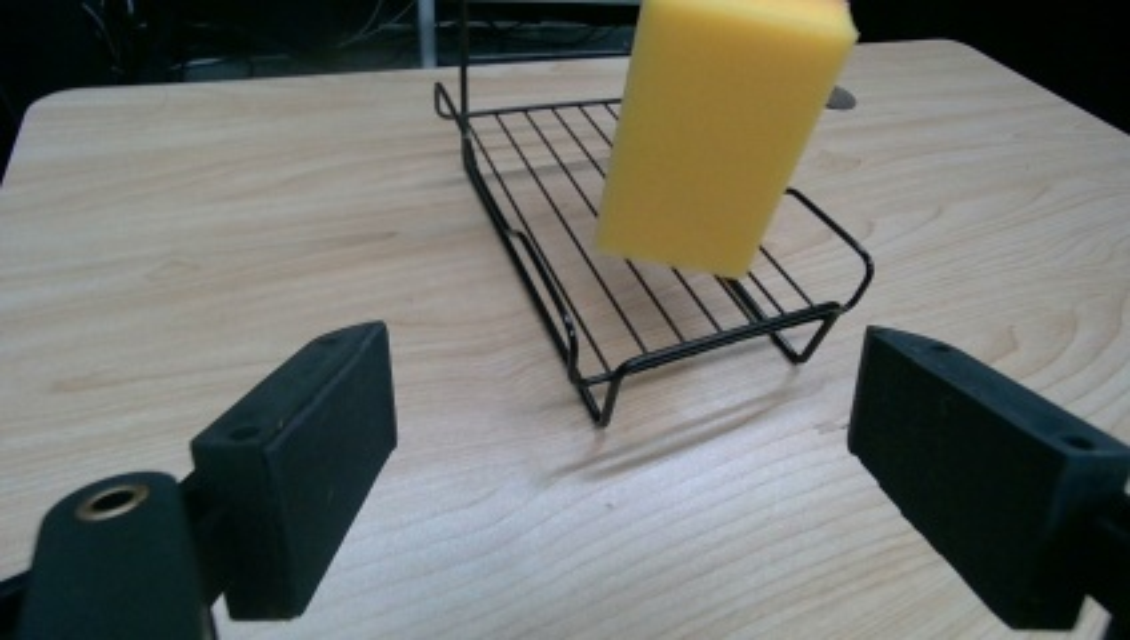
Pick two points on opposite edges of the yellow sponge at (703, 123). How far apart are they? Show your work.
Physical size ≈ 6.7 cm
Edges: (623, 107), (805, 144)
Size in pixels = √((805 - 623)² + (144 - 107)²) = 186 px
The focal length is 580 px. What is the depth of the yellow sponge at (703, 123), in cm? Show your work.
Depth = focal length · physical size / size in pixels = 580 · 6.7 / 186 = 20.9 cm
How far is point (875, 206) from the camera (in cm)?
37.6
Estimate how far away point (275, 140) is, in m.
0.343
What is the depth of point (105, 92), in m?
0.354
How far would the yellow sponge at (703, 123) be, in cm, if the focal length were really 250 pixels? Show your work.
Depth = focal length · physical size / size in pixels = 250 · 6.7 / 186 = 9.0 cm
